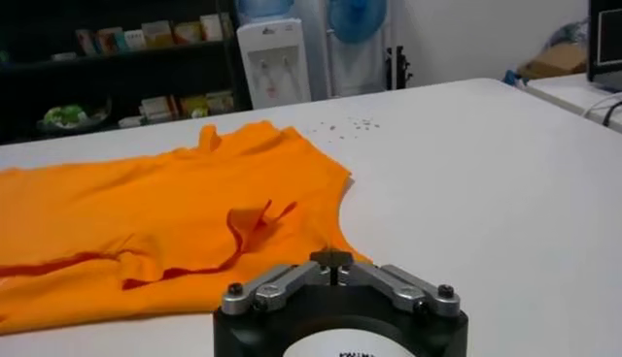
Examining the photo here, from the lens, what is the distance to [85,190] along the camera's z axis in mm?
424

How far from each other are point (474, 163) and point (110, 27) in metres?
2.064

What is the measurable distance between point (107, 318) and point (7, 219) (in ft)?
0.872

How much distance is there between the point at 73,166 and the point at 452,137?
562mm

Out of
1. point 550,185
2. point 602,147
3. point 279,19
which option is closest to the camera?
point 550,185

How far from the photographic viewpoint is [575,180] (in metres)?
0.318

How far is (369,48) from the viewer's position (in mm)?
1816

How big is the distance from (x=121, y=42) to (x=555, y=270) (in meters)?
2.056

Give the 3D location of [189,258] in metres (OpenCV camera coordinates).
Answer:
(-0.110, 0.067, 0.281)

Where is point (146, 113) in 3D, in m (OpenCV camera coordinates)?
(-0.957, -0.388, 1.821)

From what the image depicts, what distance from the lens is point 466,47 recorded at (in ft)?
5.992

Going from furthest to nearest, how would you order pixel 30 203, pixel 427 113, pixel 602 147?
pixel 427 113
pixel 30 203
pixel 602 147

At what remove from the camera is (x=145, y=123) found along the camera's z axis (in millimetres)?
1772

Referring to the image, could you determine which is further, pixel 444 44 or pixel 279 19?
pixel 444 44

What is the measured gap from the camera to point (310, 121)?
1.802 feet

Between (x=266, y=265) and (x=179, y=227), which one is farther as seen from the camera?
(x=179, y=227)

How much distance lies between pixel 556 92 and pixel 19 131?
8.083ft

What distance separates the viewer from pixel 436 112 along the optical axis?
0.517 m

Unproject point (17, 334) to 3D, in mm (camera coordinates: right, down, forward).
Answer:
(-224, 114, 241)

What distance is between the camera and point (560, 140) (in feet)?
1.278

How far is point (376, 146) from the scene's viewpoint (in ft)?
1.446

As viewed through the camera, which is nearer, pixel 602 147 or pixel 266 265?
pixel 266 265

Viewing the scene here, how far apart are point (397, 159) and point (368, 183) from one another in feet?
0.209
